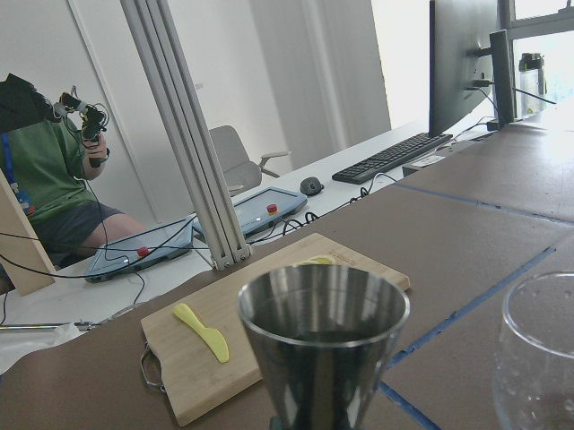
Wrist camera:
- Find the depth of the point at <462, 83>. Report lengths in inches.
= 44.6
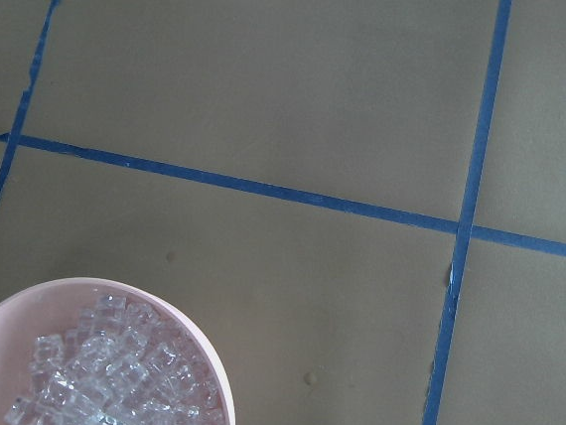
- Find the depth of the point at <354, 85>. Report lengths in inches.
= 15.5
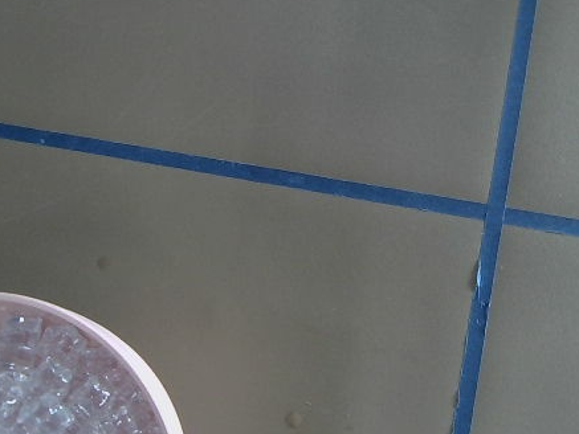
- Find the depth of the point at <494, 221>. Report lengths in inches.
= 14.5
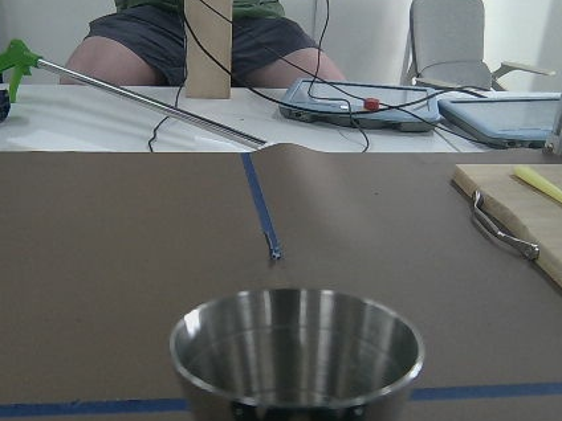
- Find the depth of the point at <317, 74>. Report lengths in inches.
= 58.8
